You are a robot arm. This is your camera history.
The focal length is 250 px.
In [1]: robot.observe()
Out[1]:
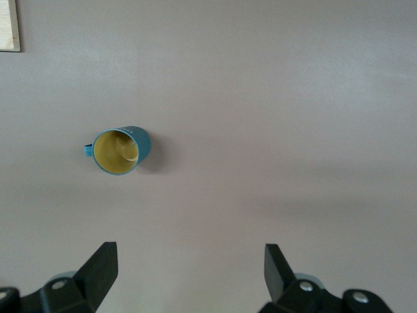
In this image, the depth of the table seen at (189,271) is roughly 0.59 m.
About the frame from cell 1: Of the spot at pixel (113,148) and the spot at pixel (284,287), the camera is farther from the spot at pixel (113,148).
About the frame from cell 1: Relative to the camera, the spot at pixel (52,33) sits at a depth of 0.49 m.
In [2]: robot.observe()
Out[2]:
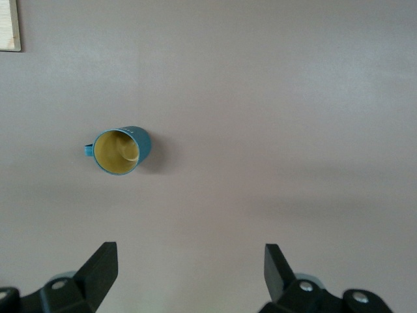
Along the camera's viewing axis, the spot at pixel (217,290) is 0.60 m out.
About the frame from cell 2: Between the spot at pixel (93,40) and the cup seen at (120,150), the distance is 0.22 m.
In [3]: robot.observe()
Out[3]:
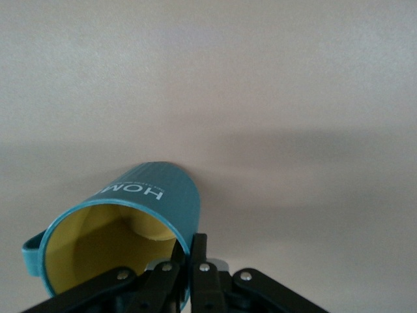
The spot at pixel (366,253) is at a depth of 0.24 m.
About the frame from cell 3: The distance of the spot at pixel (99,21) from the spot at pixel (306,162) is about 0.21 m.
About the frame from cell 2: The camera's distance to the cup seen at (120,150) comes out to 0.53 m.
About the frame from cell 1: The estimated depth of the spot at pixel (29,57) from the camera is 0.50 m.
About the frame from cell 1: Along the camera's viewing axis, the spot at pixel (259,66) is 0.49 m out.
